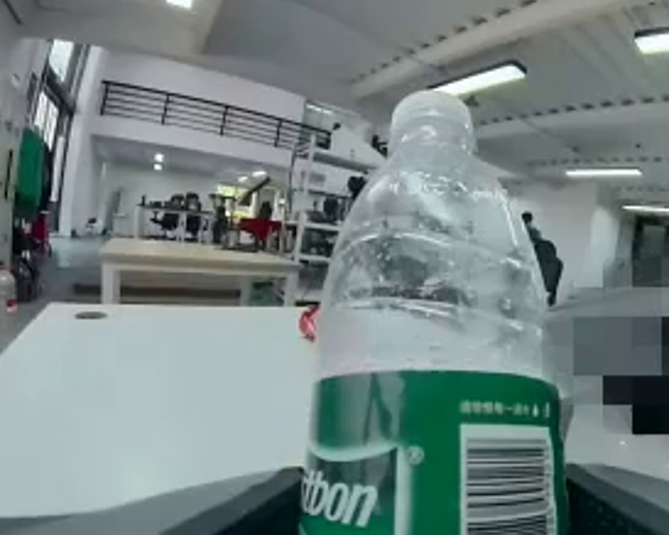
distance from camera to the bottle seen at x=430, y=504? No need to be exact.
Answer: approximately 3 in
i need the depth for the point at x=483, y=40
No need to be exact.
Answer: approximately 101 in
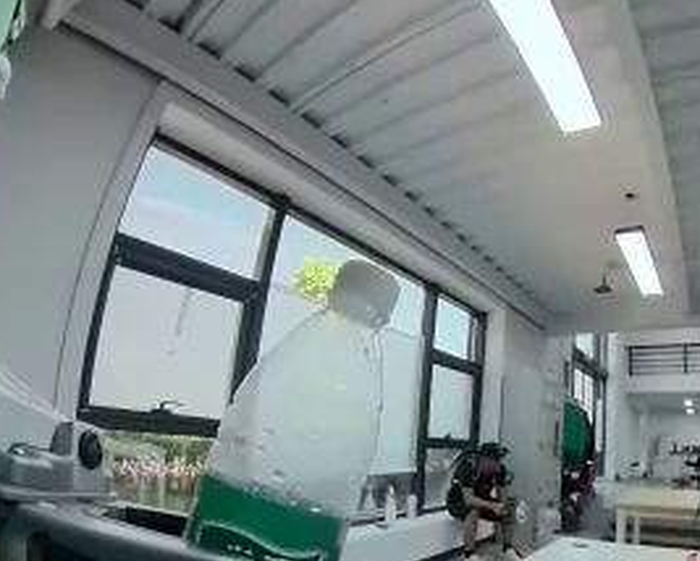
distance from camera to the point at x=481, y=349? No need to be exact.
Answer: approximately 161 in
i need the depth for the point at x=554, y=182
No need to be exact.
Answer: approximately 98 in
